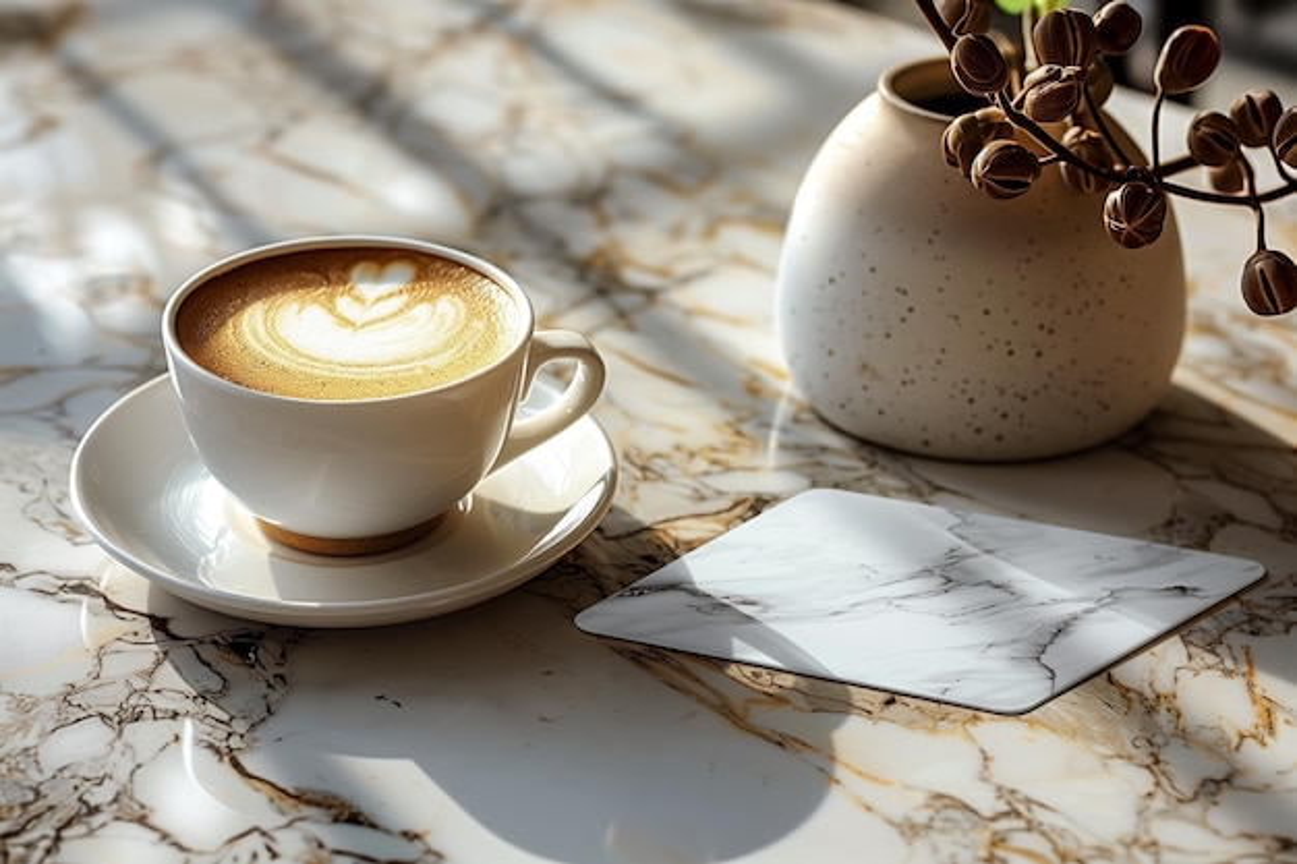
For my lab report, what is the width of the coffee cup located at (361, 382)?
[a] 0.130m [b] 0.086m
b
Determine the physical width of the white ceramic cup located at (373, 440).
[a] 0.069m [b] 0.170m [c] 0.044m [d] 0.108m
d
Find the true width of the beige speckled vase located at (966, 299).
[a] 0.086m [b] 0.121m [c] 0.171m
b
